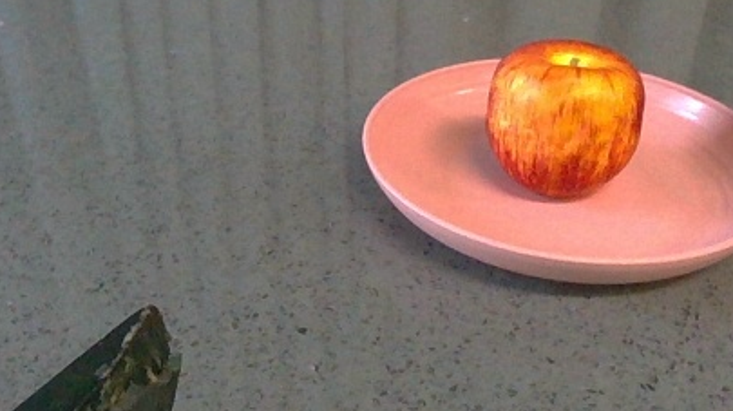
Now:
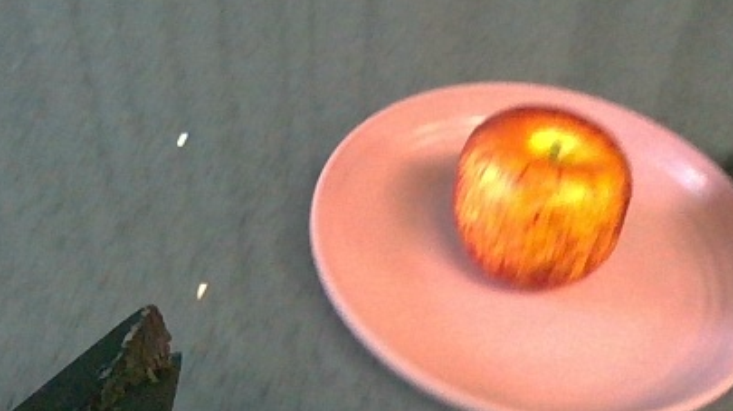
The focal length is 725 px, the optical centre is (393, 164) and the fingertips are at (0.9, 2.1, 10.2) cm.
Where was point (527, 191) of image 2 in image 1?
[551, 87]
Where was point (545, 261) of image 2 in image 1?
[572, 152]
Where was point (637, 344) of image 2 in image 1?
[664, 232]
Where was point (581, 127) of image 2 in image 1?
[595, 49]
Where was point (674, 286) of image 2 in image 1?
[693, 197]
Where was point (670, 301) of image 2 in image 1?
[691, 206]
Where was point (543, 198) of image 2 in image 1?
[566, 91]
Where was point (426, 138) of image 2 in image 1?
[460, 101]
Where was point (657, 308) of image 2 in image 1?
[680, 211]
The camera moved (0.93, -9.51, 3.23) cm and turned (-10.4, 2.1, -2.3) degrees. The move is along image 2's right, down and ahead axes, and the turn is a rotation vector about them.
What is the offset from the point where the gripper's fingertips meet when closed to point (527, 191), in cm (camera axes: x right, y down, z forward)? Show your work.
Same point in image 1: (551, 87)
Lens distortion: small
Corrected for the turn = (551, 87) rotated by (10.4, -2.1, 2.3) degrees = (534, -43)
Disparity in y = -43 − 191 = -234 px
Pixels from centre = -43 − 164 = -207 px
Depth = (focal length × move down − pixels from centre × move ahead) ÷ disparity = (725 × (-9.51) − (-207) × 3.23) ÷ (-234) = (-6894.75 − (-668.61)) ÷ (-234) = -6226.14 ÷ (-234) = 26.6 cm
Right of the camera = (x − centre x) × depth ÷ focal length = (527 − 393) × 26.6 ÷ 725 = 4.9 cm
Down from the camera = (y − centre y) × depth ÷ focal length = (191 − 164) × 26.6 ÷ 725 = 1.0 cm
Offset = (right, down, depth) − fingertips = (4.9, 1.0, 26.6) − (0.9, 2.1, 10.2) = (4.0, -1.1, 16.4) cm
Between the fingers? no
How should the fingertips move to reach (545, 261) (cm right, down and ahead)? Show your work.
Same point in image 1: (572, 152)
Lens distortion: small
Corrected for the turn = (572, 152) rotated by (10.4, -2.1, 2.3) degrees = (550, 26)
Disparity in y = 26 − 261 = -235 px
Pixels from centre = 26 − 164 = -138 px
Depth = (focal length × move down − pixels from centre × move ahead) ÷ disparity = (725 × (-9.51) − (-138) × 3.23) ÷ (-235) = (-6894.75 − (-445.74)) ÷ (-235) = -6449.01 ÷ (-235) = 27.4 cm
Right of the camera = (x − centre x) × depth ÷ focal length = (545 − 393) × 27.4 ÷ 725 = 5.7 cm
Down from the camera = (y − centre y) × depth ÷ focal length = (261 − 164) × 27.4 ÷ 725 = 3.7 cm
Offset = (right, down, depth) − fingertips = (5.7, 3.7, 27.4) − (0.9, 2.1, 10.2) = (4.8, 1.6, 17.2) cm
Between the fingers? no
